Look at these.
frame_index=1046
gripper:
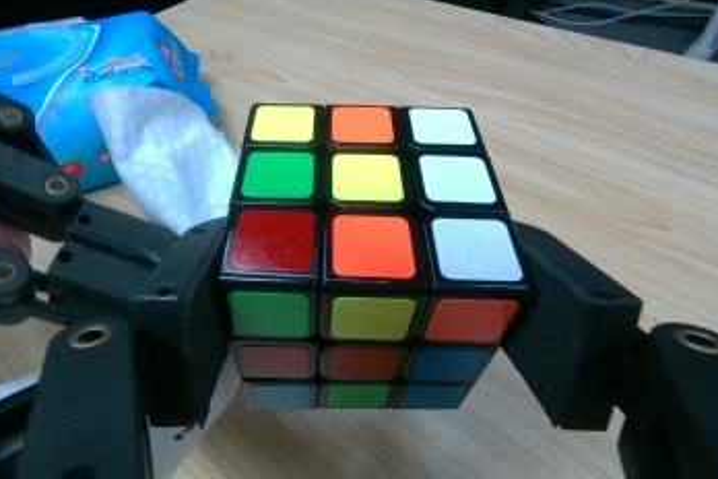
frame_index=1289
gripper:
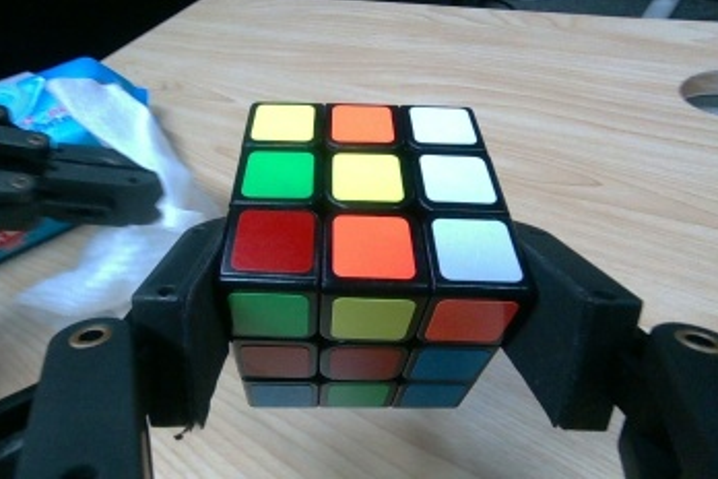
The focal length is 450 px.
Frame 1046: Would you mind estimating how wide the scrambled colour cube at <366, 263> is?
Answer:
0.048 m
